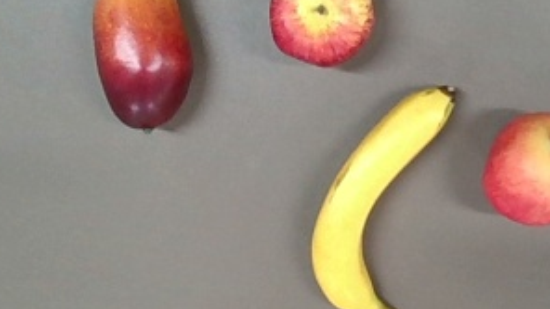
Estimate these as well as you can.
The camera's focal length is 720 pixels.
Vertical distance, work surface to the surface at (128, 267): 0.0 centimetres
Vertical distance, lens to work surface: 54.4 centimetres
